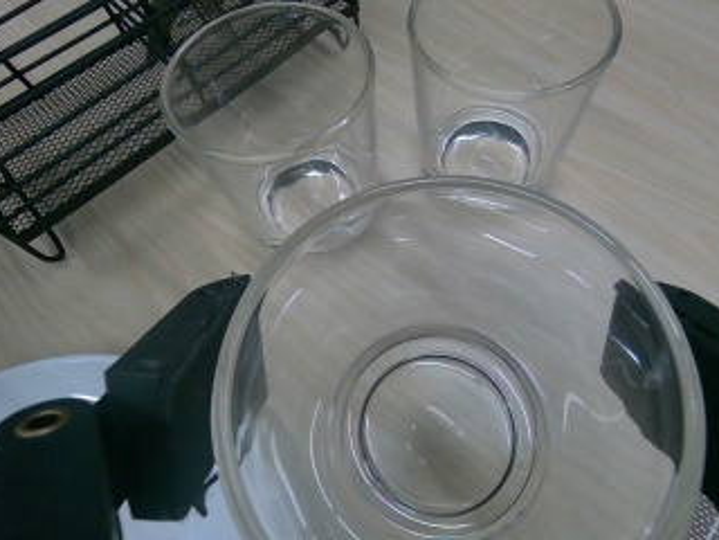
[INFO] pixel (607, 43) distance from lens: 6.4 inches
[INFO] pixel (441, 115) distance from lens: 7.2 inches
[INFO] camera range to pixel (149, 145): 9.0 inches
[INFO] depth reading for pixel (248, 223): 8.7 inches
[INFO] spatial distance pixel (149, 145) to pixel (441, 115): 5.3 inches
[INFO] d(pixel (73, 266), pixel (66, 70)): 3.9 inches
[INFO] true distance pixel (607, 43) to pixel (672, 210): 3.9 inches
